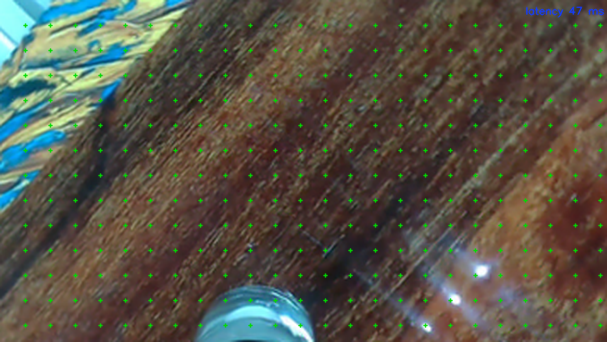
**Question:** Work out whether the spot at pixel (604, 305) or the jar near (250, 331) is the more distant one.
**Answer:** spot at pixel (604, 305)

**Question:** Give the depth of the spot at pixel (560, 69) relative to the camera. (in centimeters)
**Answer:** 41.1

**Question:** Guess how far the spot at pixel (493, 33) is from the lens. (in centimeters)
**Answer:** 40.7

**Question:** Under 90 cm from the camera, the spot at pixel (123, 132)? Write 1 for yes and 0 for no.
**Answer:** 1

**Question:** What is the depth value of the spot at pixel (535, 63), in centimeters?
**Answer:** 41.0

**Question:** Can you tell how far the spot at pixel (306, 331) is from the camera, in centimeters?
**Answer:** 38.1

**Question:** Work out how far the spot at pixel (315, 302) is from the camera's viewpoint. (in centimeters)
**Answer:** 41.9

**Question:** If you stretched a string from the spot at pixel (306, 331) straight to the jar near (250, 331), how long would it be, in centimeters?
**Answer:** 7.1

